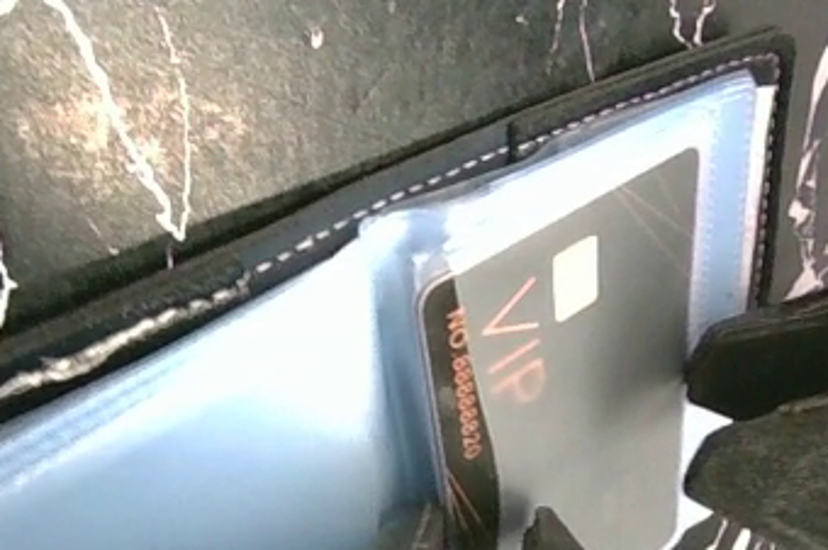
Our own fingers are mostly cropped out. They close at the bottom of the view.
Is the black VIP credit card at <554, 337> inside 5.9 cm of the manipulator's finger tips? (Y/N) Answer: Y
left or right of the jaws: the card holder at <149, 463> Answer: Left.
